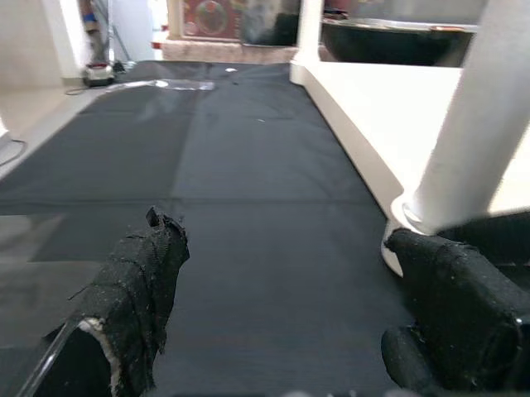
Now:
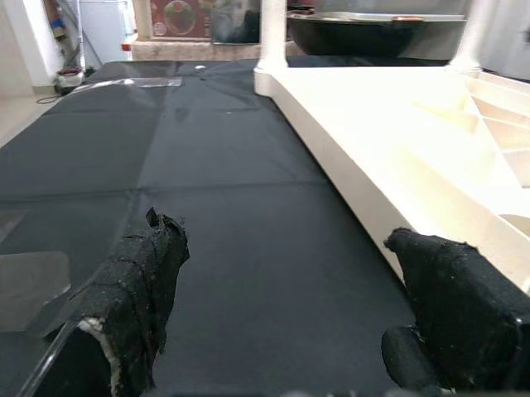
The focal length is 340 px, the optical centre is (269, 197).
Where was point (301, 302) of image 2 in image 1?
[344, 337]
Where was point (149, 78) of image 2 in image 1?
[181, 81]
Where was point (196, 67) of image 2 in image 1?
[227, 69]
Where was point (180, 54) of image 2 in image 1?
[209, 54]
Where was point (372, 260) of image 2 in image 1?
hidden
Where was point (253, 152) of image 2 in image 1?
[288, 165]
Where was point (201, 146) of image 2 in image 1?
[234, 155]
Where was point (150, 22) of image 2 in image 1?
[181, 21]
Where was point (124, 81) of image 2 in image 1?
[157, 82]
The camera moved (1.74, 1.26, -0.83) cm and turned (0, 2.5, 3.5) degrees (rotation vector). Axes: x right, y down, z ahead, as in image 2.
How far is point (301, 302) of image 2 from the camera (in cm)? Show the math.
Same point in image 1: (344, 337)
Lens distortion: small
With the camera's turn undone = (344, 337) rotated by (0, -2.5, -3.5) degrees = (337, 331)
Shift in x = 337 - 301 = 36 px
Pixels from centre = 337 - 269 = 68 px
Depth = (focal length * move right - pixels from centre * move ahead) / shift = (340 * 1.74 - 68 * (-0.83)) / 36 = (591.6 - (-56.44)) / 36 = 648.04 / 36 = 18.0 cm
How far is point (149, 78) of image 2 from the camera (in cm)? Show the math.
Same point in image 1: (181, 81)
Lens distortion: small
With the camera's turn undone = (181, 81) rotated by (0, -2.5, -3.5) degrees = (158, 86)
Shift in x = 158 - 149 = 9 px, too small to triangulate
Depth ~ 56.8 cm
